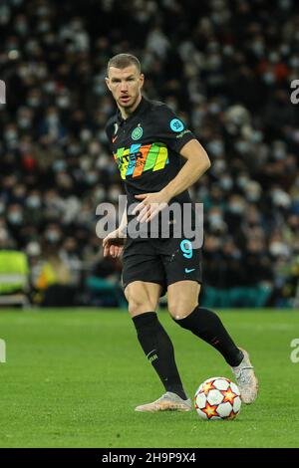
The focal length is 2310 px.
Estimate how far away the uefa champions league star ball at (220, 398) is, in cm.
1544.5
